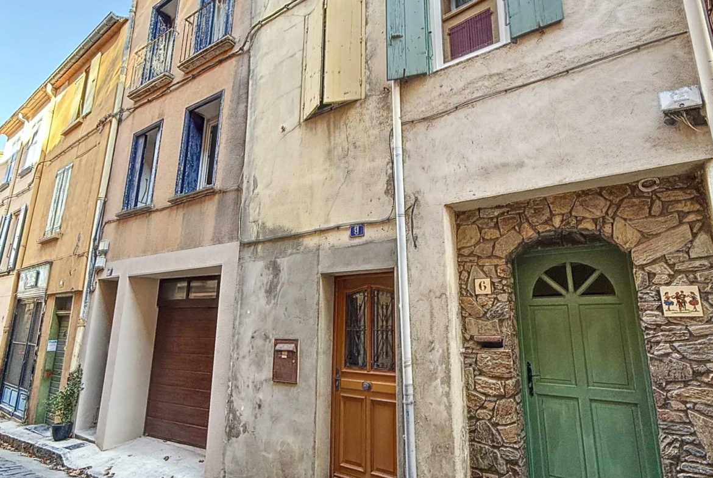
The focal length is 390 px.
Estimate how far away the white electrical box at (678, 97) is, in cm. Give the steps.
Edges: (659, 102), (701, 95)
True size ≈ 30.0 cm
Size in pixels = √((701 - 659)² + (102 - 95)²) = 43 px
Depth = focal length · true size / size in pixels = 390 · 30.0 / 43 = 272.1 cm
